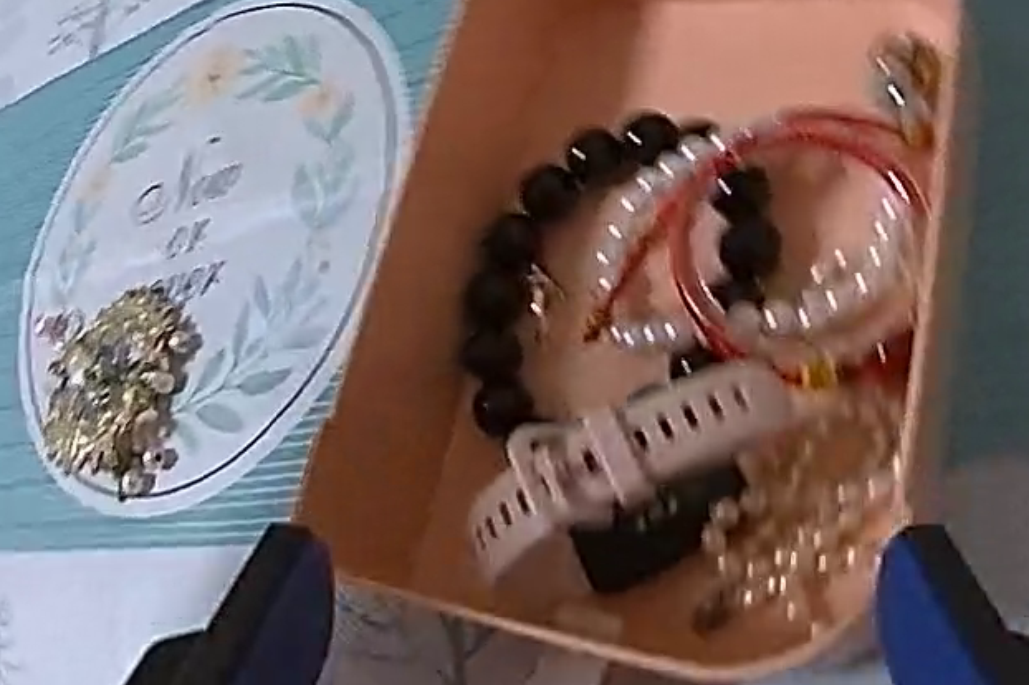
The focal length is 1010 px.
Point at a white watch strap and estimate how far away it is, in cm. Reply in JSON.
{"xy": [568, 475], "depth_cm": 18.3}
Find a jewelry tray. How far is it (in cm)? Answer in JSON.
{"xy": [733, 4], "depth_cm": 27.5}
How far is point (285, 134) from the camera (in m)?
0.341
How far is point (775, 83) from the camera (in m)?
0.260
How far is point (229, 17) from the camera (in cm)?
38.6
